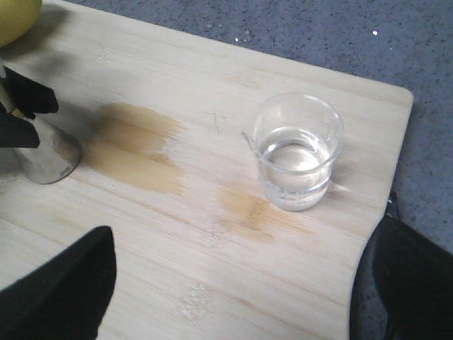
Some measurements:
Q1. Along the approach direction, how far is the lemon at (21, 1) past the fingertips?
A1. Around 224 millimetres forward.

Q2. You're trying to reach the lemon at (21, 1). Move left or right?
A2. Left, judging by the image.

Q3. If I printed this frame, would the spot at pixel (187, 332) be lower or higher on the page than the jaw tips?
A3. The spot at pixel (187, 332) is lower in the frame.

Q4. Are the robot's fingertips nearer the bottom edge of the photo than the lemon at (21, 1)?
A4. Yes.

